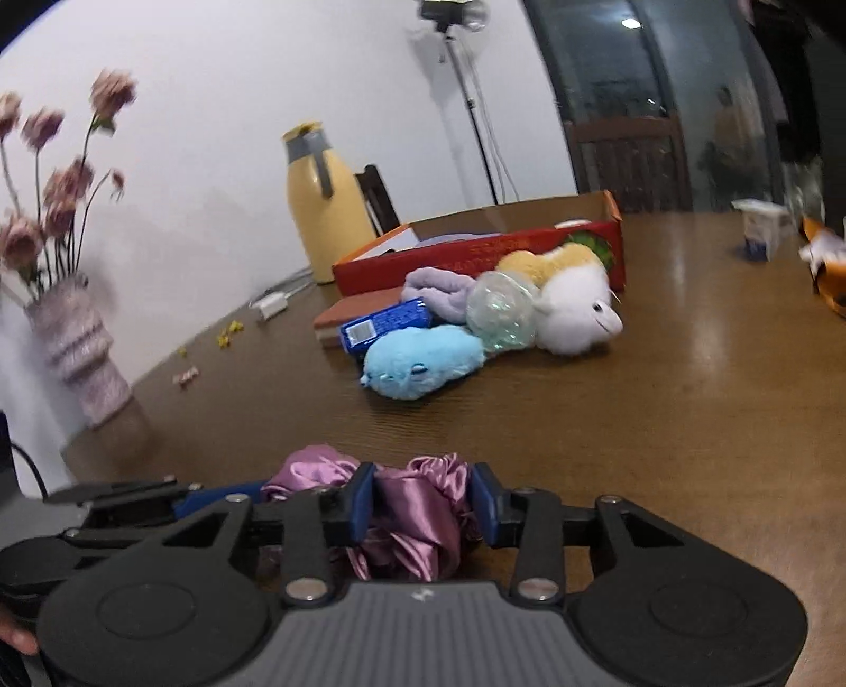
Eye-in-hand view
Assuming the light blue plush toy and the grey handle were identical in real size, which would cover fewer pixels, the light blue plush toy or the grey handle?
the grey handle

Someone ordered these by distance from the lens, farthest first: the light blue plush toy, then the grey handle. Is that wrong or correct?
wrong

